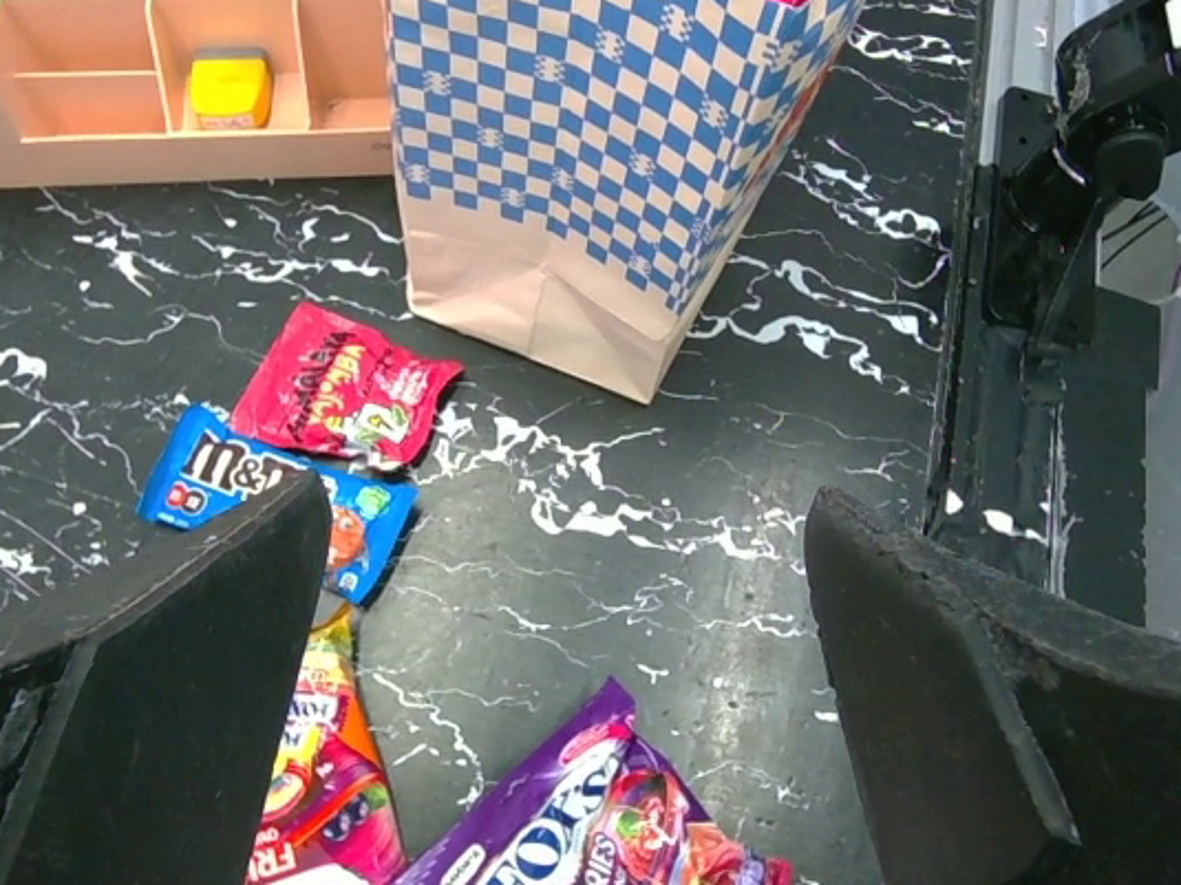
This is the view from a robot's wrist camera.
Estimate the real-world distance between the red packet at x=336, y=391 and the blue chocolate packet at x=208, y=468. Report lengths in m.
0.077 meters

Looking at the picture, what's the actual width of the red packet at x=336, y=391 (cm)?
10.5 centimeters

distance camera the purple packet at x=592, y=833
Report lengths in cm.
38.1 centimeters

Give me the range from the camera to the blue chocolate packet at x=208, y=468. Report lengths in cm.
44.9 centimeters

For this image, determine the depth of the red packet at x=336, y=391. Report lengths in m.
0.478 meters

